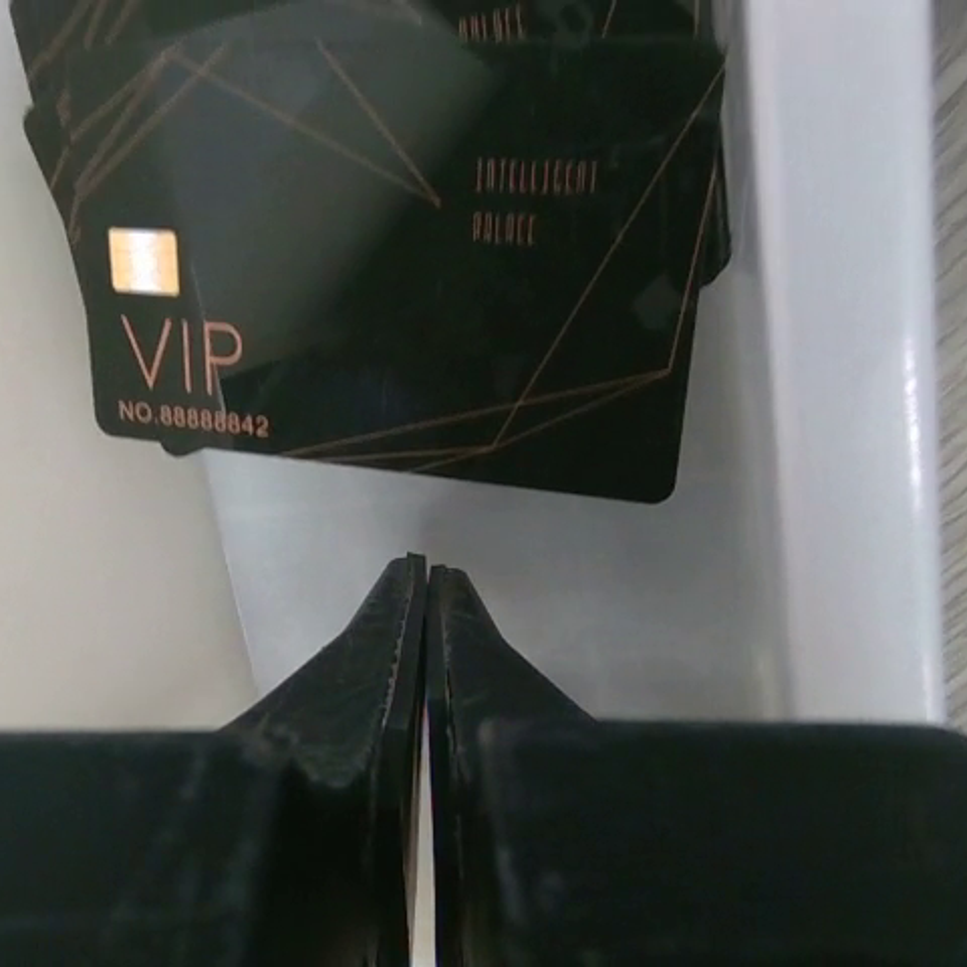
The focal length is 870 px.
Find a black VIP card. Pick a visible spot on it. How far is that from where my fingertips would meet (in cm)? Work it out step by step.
Where the fingertips would meet: at (422, 585), depth: about 14.9 cm
Black VIP card: at (401, 246), depth: about 10.9 cm
Ahead = object depth - fingertip depth = 10.9 - 14.9 = -4.0 cm
Right of the fingertips: about -0.2 cm
Down from the fingertips: about -4.7 cm
Total distance = sqrt(ahead^2 + right^2 + down^2) = sqrt((-4.0)^2 + (-0.2)^2 + (-4.7)^2) = 6.2 cm
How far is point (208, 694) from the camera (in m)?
0.166
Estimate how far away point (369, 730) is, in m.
0.078
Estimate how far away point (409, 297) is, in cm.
11.1
